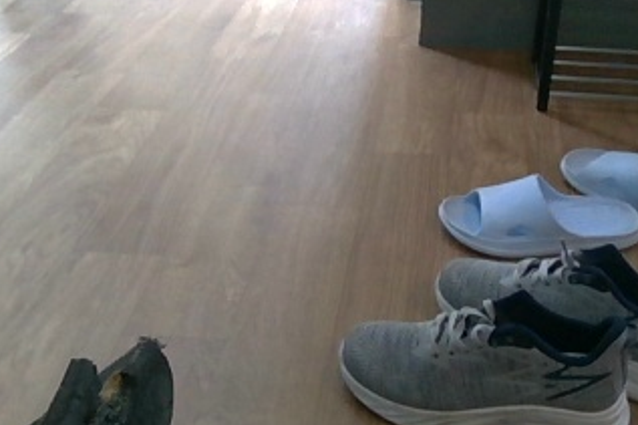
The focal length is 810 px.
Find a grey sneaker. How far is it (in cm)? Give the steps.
Location: (502, 367)
Edges: (341, 348), (623, 379)
Span in pixels = sqrt((623 - 341)^2 + (379 - 348)^2) = 284 px
Physical span: about 25.3 cm
Distance from the camera = focal length * physical span / span in pixels = 810 * 25.3 / 284 = 72.2 cm
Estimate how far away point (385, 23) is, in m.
1.508
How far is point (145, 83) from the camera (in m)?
1.306
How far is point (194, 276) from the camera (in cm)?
88.6
